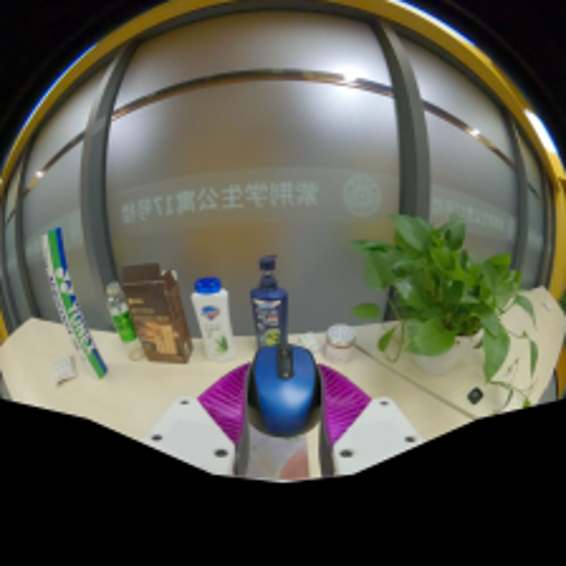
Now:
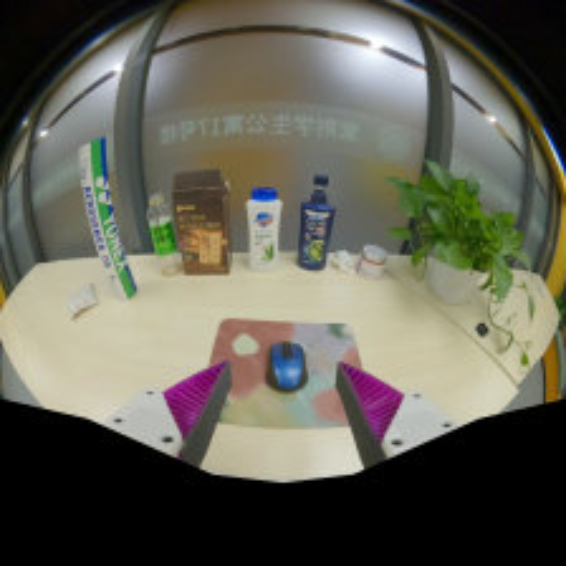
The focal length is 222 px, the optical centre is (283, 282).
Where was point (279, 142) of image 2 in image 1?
[232, 217]
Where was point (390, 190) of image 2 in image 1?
[363, 253]
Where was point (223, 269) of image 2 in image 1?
[181, 359]
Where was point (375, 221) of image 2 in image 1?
[349, 289]
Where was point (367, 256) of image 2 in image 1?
[332, 340]
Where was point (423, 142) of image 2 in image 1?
[397, 187]
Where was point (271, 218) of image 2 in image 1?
[217, 311]
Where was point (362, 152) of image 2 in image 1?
[325, 215]
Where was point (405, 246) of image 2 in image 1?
[388, 309]
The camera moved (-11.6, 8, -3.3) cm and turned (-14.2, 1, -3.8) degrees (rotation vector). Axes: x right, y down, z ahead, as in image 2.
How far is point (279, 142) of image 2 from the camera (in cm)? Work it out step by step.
Same point in image 1: (232, 217)
Lens distortion: too large to triangulate
Estimated depth ~ 53.6 cm
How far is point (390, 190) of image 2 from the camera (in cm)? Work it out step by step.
Same point in image 1: (363, 253)
Lens distortion: too large to triangulate
Estimated depth ~ 63.1 cm
